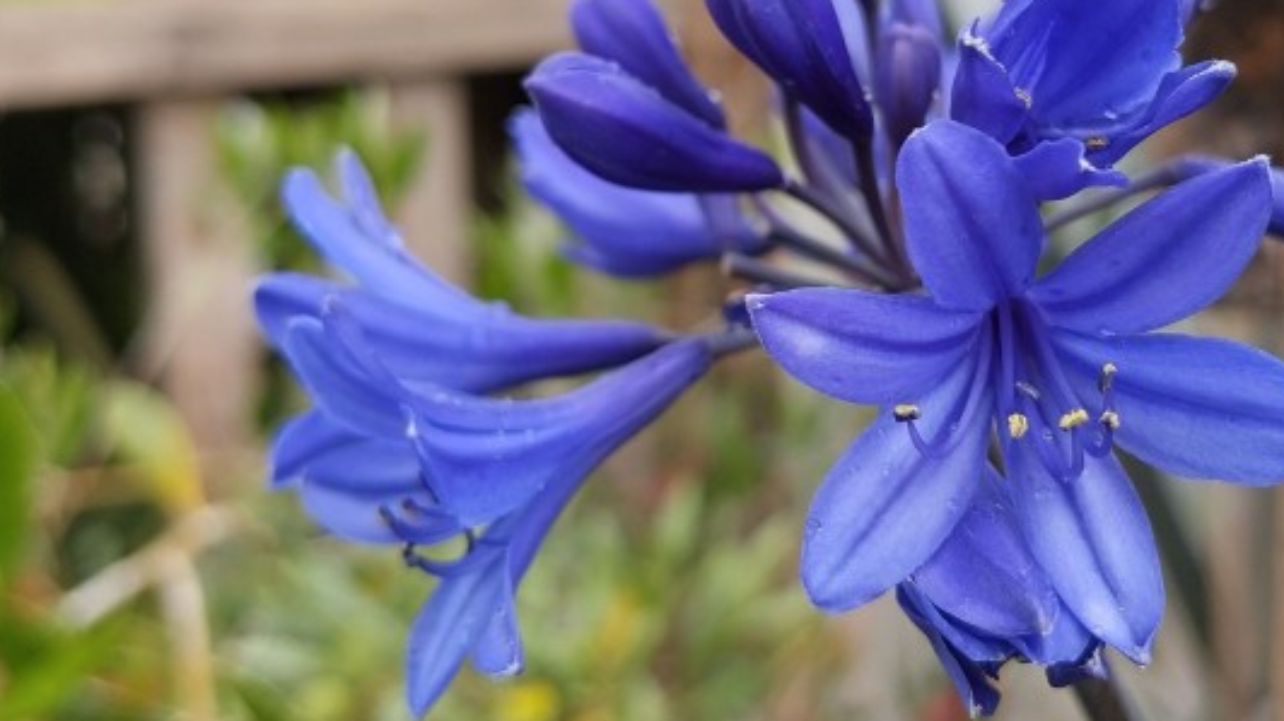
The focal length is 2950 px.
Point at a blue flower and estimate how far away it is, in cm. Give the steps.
Location: (1036, 382)
Edge pixels: (804, 382), (1277, 362)
Apparent span = √((1277 − 804)² + (382 − 362)²) = 473 px
True span ≈ 4.7 cm
Distance from the camera = focal length × true span / apparent span = 2950 × 4.7 / 473 = 29.3 cm
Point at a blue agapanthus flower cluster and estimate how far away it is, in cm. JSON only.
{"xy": [896, 264], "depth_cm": 32.5}
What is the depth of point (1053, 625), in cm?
28.3
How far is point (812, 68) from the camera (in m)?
0.314
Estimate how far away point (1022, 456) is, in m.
0.306
